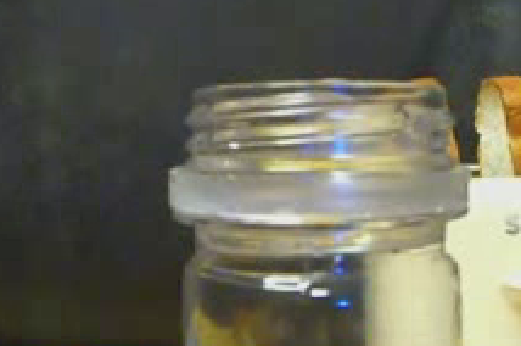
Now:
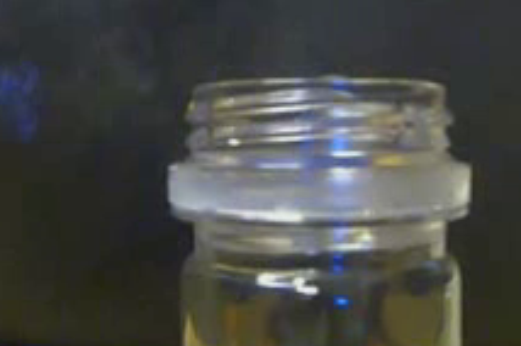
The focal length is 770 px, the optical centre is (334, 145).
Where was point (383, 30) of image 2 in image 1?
[131, 43]
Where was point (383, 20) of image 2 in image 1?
[119, 36]
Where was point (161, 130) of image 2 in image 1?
out of view
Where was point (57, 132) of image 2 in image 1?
out of view
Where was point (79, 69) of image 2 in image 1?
out of view
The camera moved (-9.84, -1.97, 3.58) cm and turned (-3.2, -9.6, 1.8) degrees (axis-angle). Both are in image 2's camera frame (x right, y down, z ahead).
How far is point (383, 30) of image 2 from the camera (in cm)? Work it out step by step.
Match in image 1: (131, 43)
Lens distortion: too large to triangulate
Depth ≈ 50.7 cm
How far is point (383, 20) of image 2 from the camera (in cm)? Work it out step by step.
Match in image 1: (119, 36)
Lens distortion: too large to triangulate
Depth ≈ 50.6 cm
